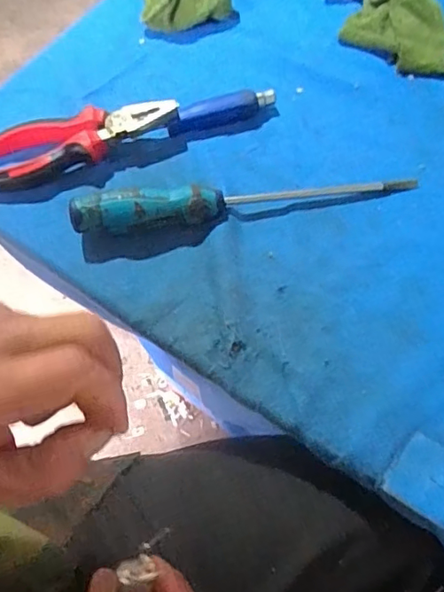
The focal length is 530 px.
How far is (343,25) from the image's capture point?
48.1 centimetres

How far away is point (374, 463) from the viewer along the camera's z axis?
0.305 m

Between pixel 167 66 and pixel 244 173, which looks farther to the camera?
pixel 167 66

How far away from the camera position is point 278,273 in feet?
1.219

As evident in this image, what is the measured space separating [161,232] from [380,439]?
205 millimetres

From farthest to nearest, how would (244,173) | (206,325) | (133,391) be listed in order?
(133,391)
(244,173)
(206,325)

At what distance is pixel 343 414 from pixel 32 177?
0.966 ft

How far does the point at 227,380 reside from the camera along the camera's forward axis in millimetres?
339

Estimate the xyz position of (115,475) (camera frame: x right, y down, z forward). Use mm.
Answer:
(-74, 126, 362)

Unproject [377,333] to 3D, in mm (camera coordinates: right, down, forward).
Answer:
(103, 25, 345)

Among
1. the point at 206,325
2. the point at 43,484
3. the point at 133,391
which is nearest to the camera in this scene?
the point at 43,484

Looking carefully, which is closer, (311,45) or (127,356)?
(311,45)

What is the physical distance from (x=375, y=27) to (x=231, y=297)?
0.291 m

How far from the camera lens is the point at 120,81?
472 mm

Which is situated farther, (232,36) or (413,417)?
(232,36)

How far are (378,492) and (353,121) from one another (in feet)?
0.947

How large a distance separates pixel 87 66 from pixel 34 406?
1.197 ft

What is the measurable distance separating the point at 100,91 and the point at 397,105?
250mm

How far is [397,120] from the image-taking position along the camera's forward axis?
43.0 cm

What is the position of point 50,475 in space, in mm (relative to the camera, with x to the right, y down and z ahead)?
(-74, 78, 225)

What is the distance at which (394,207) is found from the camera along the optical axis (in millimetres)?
389

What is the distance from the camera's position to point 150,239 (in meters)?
0.385

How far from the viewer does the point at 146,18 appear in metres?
0.491
